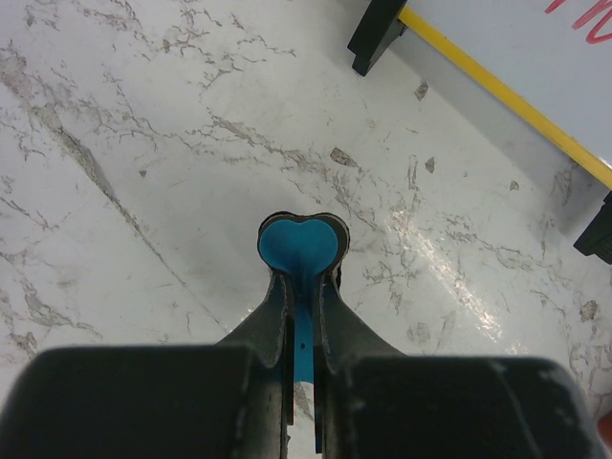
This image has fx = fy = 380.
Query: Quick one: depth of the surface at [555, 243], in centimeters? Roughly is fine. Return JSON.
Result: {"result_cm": 21}
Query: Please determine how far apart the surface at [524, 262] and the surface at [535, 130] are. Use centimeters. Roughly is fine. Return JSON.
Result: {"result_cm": 7}
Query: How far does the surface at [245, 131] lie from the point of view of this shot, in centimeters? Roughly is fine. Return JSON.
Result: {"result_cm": 20}
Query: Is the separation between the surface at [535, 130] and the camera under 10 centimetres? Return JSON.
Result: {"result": false}
